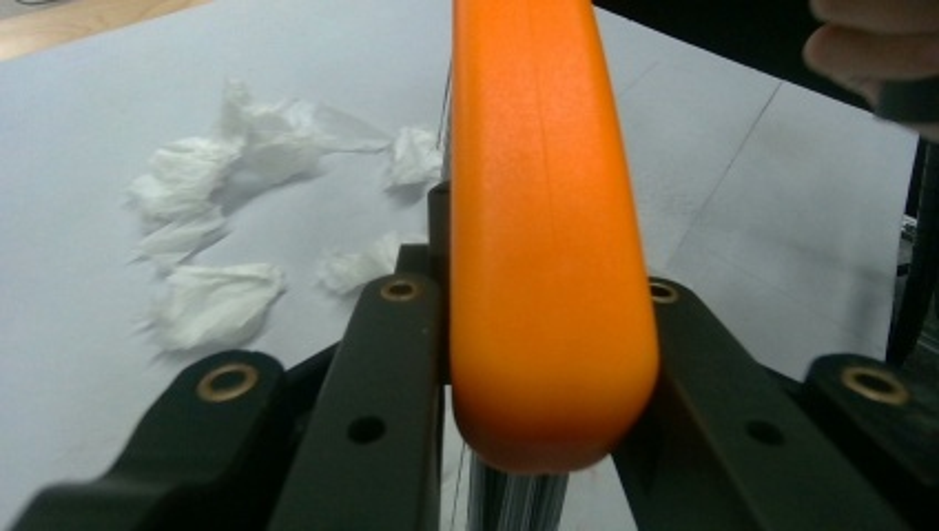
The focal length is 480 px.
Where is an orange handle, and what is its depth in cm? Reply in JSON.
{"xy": [552, 321], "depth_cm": 6.5}
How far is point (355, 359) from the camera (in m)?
0.067
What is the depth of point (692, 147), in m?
0.331
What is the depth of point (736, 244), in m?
0.270
